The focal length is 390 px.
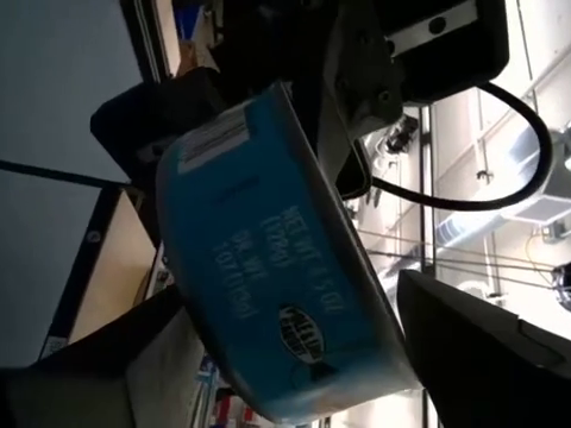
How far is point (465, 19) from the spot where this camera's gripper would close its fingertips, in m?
0.143

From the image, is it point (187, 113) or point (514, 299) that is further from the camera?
point (514, 299)

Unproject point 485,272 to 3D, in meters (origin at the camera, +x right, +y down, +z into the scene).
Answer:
(1.393, 0.411, 2.763)

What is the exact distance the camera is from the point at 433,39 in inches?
6.92

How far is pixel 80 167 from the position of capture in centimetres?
45.8

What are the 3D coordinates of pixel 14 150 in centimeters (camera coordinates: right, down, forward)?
(-24.3, -5.7, 33.1)

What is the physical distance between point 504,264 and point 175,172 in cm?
297.1

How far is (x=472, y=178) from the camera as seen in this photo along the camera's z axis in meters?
3.164

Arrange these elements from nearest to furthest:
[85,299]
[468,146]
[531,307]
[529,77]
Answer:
[85,299] → [531,307] → [529,77] → [468,146]

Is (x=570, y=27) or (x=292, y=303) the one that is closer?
(x=292, y=303)

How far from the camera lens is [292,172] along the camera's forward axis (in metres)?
0.075

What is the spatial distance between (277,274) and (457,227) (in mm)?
2905

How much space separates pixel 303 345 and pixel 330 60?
100 millimetres

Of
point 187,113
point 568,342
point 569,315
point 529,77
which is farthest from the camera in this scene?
point 529,77

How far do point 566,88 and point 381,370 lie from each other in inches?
120.84

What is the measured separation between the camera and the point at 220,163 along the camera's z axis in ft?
0.259

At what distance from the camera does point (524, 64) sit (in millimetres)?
2726

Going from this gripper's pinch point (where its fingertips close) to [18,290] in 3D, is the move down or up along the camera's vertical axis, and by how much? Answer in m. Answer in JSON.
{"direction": "down", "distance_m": 0.059}

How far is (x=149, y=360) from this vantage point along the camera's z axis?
0.213 ft

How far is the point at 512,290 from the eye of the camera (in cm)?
250.3

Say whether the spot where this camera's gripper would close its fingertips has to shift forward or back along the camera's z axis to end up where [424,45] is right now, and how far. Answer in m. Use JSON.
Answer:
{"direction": "forward", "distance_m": 0.067}

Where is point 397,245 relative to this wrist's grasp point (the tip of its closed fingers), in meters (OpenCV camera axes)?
(1.022, 0.271, 3.507)

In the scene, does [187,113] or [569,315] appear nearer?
[187,113]

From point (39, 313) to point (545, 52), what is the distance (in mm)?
3153

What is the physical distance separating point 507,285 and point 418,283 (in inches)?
112.07

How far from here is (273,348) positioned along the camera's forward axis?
7.6 cm

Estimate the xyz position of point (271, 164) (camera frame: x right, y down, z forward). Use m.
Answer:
(-0.003, -0.010, 0.076)
